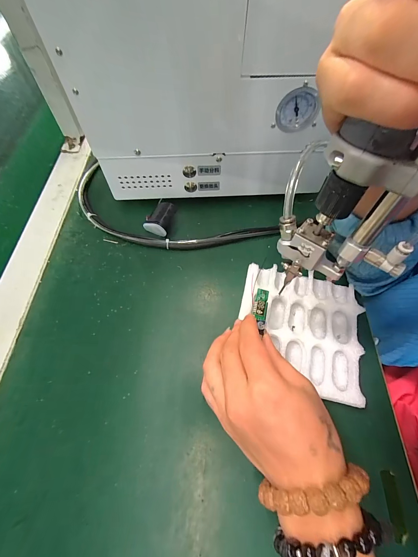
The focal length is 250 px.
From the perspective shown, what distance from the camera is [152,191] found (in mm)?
355

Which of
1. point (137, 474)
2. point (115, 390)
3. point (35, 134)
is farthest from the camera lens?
point (35, 134)

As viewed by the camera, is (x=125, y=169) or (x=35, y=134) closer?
(x=125, y=169)

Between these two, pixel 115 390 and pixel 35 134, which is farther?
pixel 35 134

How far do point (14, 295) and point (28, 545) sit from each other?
23.5cm

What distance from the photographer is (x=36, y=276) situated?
1.052 ft

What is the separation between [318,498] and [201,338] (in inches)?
6.48

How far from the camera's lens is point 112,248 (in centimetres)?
34.4

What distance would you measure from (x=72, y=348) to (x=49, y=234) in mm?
171

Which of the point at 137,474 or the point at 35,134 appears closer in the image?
the point at 137,474

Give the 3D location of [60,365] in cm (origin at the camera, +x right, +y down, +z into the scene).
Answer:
(-15.8, 9.3, 27.0)

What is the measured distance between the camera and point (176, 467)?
8.94 inches

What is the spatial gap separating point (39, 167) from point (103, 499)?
0.504 m

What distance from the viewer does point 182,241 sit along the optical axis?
0.334m

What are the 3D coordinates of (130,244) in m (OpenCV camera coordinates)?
(-0.107, -0.047, 0.345)

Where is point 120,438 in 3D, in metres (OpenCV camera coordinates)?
(-0.083, 0.150, 0.237)

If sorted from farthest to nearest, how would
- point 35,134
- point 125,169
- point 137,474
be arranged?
point 35,134, point 125,169, point 137,474

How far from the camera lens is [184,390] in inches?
10.20

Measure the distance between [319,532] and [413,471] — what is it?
0.156m

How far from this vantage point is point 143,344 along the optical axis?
0.281 meters

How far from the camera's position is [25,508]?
0.699 ft

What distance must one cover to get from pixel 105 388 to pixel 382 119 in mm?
295

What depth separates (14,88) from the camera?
1.803 ft
